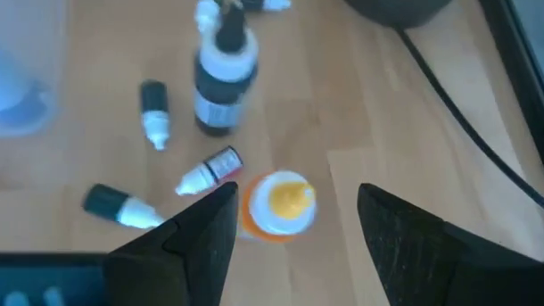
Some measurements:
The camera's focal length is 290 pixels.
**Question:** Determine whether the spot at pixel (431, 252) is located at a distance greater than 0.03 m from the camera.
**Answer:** Yes.

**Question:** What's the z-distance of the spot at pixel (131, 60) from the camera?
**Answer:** 0.222 m.

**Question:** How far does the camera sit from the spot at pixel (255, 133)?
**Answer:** 0.231 m.

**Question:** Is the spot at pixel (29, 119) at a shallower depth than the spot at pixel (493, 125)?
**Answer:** Yes.

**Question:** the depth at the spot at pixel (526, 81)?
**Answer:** 0.315 m.

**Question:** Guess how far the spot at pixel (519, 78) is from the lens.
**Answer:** 0.320 m.

